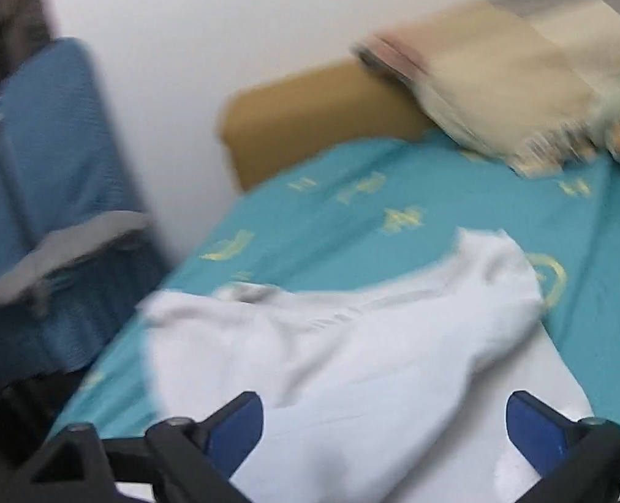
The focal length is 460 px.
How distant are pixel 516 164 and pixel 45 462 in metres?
0.584

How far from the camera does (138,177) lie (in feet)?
3.773

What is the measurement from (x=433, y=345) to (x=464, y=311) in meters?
0.034

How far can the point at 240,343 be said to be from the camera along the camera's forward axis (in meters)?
0.267

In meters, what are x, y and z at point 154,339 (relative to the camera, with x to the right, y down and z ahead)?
(-0.104, 0.055, 0.284)

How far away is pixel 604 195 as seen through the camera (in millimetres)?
404

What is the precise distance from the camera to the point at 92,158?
1079 mm

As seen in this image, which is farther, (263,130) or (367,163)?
(263,130)

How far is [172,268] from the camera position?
4.139ft

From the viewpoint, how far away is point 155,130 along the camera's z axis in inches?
42.47

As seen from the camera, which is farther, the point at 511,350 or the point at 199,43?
the point at 199,43

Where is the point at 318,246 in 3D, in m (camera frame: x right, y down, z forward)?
(0.009, -0.006, 0.481)

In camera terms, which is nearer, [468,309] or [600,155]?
[468,309]

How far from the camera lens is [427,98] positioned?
652mm

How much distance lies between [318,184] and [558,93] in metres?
0.385

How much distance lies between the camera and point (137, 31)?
0.974m

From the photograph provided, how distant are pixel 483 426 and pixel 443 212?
314mm
